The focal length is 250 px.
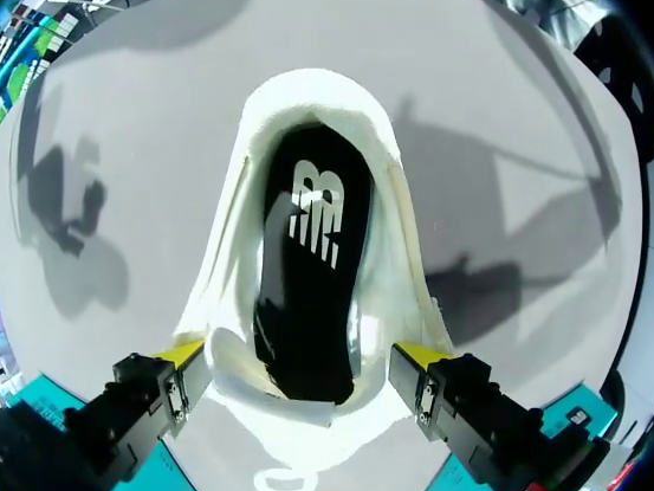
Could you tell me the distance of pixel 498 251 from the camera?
0.627 ft

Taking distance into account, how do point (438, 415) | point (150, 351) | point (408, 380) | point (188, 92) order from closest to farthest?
point (438, 415)
point (408, 380)
point (188, 92)
point (150, 351)

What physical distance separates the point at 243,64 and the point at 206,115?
0.06m

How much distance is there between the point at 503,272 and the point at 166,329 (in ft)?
1.05

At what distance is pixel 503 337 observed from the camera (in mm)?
204

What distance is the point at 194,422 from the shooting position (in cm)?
20.5

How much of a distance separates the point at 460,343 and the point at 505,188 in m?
0.15

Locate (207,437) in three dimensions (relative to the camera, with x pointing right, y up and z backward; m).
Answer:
(-0.139, -0.228, -0.208)

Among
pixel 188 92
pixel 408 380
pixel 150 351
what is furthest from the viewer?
pixel 150 351

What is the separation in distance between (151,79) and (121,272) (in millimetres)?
193

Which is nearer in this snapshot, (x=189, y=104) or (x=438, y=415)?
(x=438, y=415)

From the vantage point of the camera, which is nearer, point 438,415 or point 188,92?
point 438,415

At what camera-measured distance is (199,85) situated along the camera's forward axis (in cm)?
16.3

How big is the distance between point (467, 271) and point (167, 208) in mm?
260

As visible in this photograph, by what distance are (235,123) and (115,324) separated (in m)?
0.24

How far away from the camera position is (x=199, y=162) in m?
0.17

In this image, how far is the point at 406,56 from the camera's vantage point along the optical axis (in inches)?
6.52

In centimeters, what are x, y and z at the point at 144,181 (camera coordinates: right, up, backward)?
(-15.8, 5.8, -17.2)

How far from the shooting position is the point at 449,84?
0.557 ft

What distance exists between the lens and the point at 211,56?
0.16 meters

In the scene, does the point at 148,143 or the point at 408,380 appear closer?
the point at 408,380

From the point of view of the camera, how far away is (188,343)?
0.266 ft

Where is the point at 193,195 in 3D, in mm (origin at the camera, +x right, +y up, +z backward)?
(-105, 41, -176)
